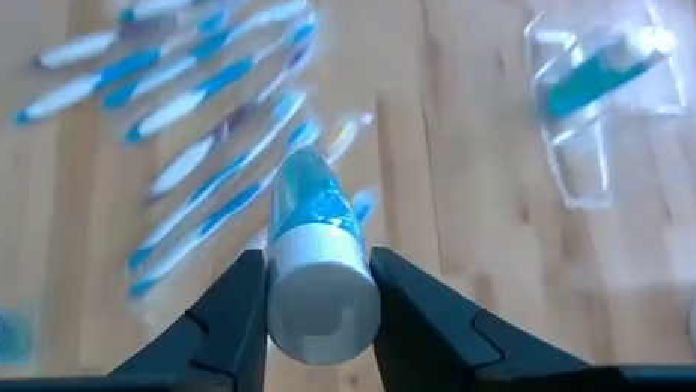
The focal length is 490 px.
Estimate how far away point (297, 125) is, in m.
0.394
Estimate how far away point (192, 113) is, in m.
0.383
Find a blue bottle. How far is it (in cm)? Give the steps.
Pixel: (323, 293)
Edges: (270, 256), (363, 256)
Size in pixels = 363 - 270 = 93 px
True size ≈ 1.8 cm
Depth = focal length * true size / size in pixels = 490 * 1.8 / 93 = 9.5 cm
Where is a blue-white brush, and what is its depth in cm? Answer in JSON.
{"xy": [183, 106], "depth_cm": 37.8}
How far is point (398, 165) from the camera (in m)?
0.407
